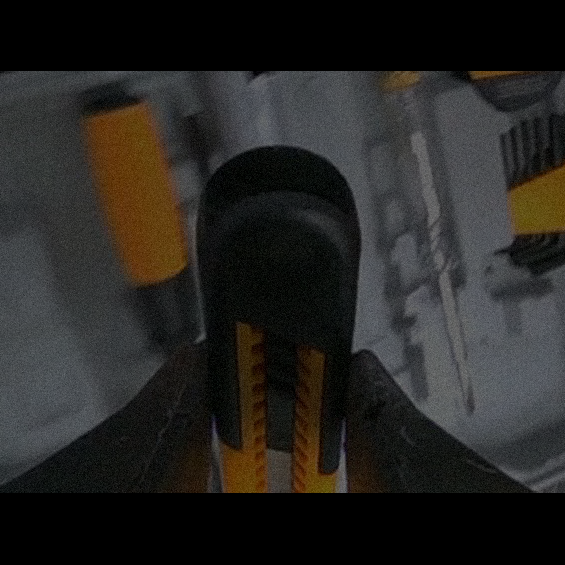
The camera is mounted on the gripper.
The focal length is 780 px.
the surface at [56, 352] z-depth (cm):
24.8
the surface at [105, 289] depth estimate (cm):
24.7
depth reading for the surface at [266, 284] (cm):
11.9
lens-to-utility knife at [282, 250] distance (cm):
11.6
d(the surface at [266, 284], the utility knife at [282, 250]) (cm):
0.7
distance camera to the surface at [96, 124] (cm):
22.1
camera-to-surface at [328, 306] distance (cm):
12.1
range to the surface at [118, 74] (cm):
21.7
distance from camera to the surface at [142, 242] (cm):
23.3
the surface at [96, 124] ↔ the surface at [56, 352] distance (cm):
7.5
